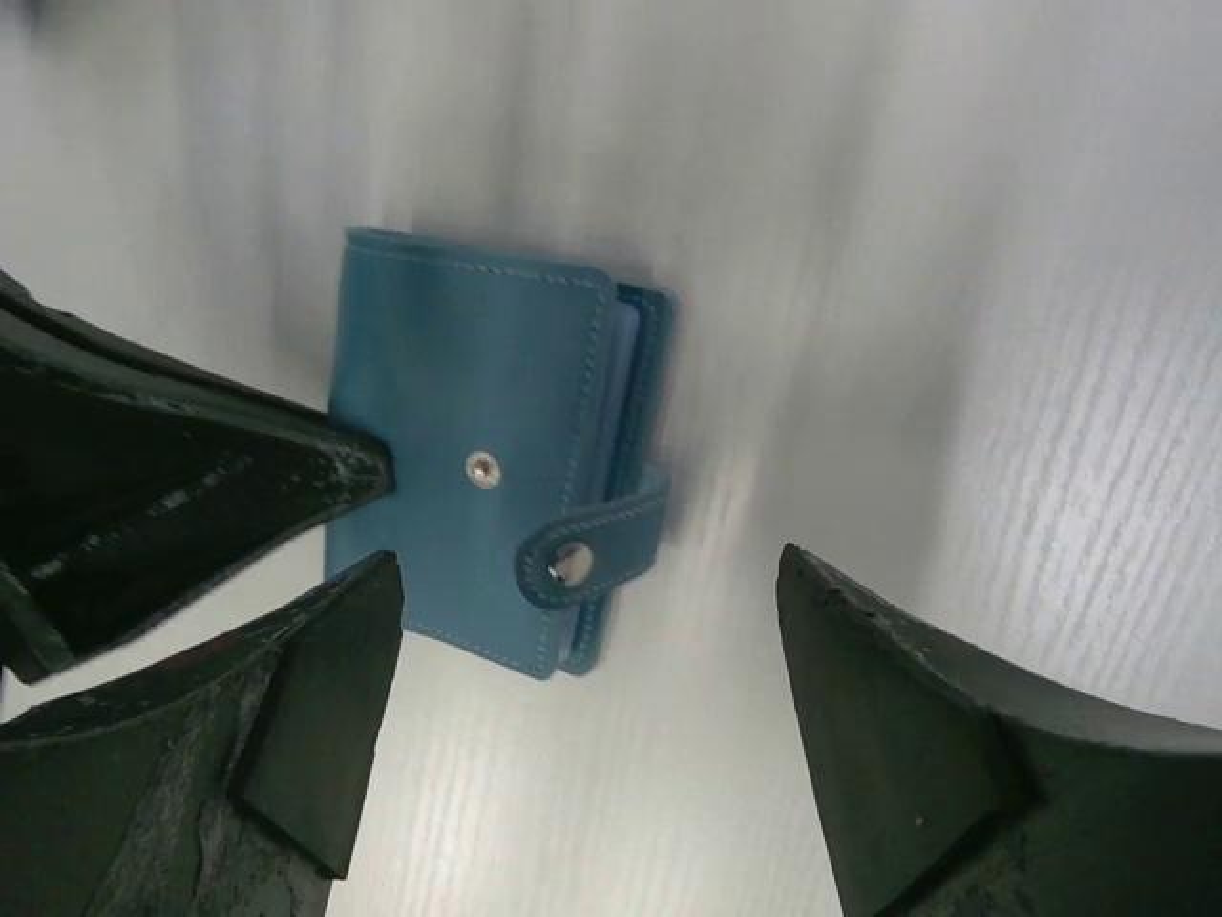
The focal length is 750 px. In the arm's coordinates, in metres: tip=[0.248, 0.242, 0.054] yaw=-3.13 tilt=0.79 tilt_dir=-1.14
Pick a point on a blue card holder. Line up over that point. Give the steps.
Blue card holder: pixel (503, 371)
Going straight down, the gripper lands at: (620, 545)
Error right in the image ≈ -0.032 m
Error up in the image ≈ 0.037 m
Image right, in the arm's axes = (cos(yaw), sin(yaw)) = (cos(-3.13), sin(-3.13)) = (-1.000, -0.012)
Image up, in the arm's axes = (-sin(yaw), cos(yaw)) = (0.012, -1.000)
Move = error right × image right + error up × image up = -0.032 × (-1.000, -0.012) + 0.037 × (0.012, -1.000) = (0.032, -0.037) m
Target = tip + move = (0.248, 0.242) + (0.032, -0.037) = (0.280, 0.205) m
Distance to move = √(0.032² + (-0.037)²) = 0.049 m
Already lined up (within 0.02 m)? 0.049 ≥ 0.02, so no
